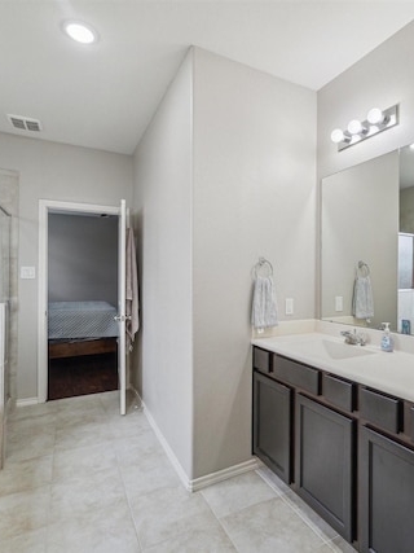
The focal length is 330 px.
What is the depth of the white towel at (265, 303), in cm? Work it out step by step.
Opposite edges: (264, 276), (264, 329)
Actual size ≈ 35.1 cm
Size in the image = 329 − 276 = 53 px
Distance from the camera = focal length × actual size ÷ size in the image = 330 × 35.1 ÷ 53 = 218.5 cm
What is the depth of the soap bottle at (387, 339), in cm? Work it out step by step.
Opposite edges: (387, 322), (387, 352)
Actual size ≈ 17.4 cm
Size in the image = 352 − 322 = 30 px
Distance from the camera = focal length × actual size ÷ size in the image = 330 × 17.4 ÷ 30 = 191.4 cm
